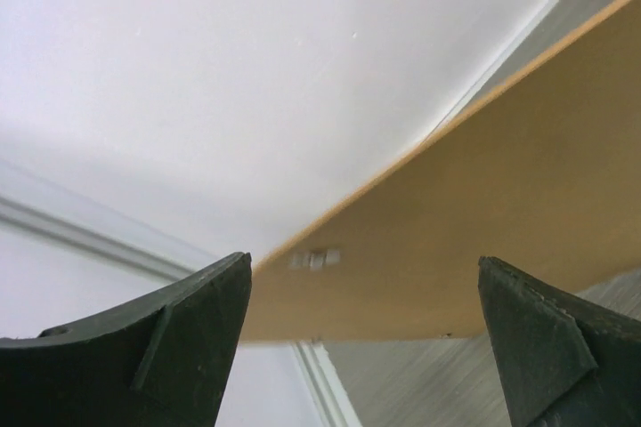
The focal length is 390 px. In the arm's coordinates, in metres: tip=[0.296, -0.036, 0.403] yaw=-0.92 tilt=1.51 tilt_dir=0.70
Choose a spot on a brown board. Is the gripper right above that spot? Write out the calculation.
Brown board: at (536, 187)
Where the gripper would land: (588, 404)
Gap right in the picture: about 0.061 m, after correcting for the viewing angle (in raw pixels, the point is left of the landing spot)
Gap up in the picture: about 0.043 m
Picture right, in the arm's axes = (cos(yaw), sin(yaw)) = (cos(-0.92), sin(-0.92)) = (0.606, -0.796)
Picture up, in the arm's axes = (-sin(yaw), cos(yaw)) = (0.796, 0.606)
Move = gap right * picture right + gap up * picture up = 0.061 * (0.606, -0.796) + 0.043 * (0.796, 0.606) = (0.071, -0.022) m
Target = tip + move = (0.296, -0.036) + (0.071, -0.022) = (0.367, -0.058) m
Distance to move = sqrt(0.071^2 + (-0.022)^2) = 0.074 m
Lined up (within 0.02 m)? 0.074 >= 0.02, so no
